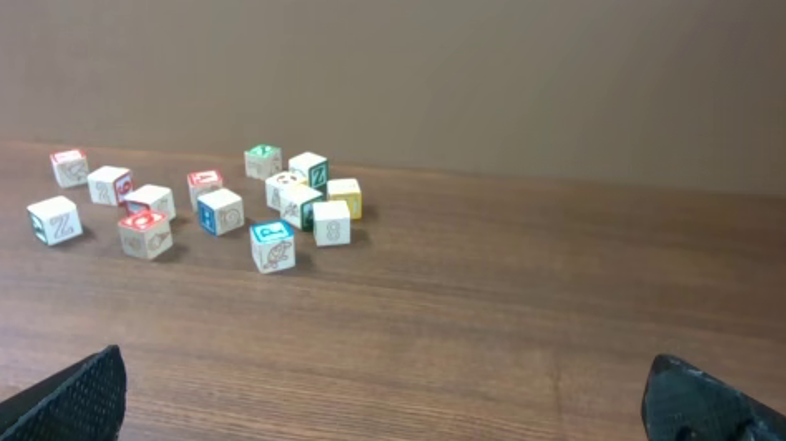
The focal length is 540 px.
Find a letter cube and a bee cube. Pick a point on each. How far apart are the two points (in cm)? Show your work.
Letter cube: pixel (269, 234), depth ≈ 43.4 cm
Bee cube: pixel (70, 159), depth ≈ 56.4 cm
Difference in the image plane ≈ 24.8 cm
Depth difference = 56.4 − 43.4 = 13.0 cm
Distance = √(difference in the image plane² + depth difference²) = √(24.8² + 13.0²) = 28.0 cm
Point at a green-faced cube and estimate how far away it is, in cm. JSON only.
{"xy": [299, 194], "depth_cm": 49.5}
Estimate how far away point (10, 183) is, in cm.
56.6
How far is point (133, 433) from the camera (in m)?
0.29
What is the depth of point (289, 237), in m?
0.44
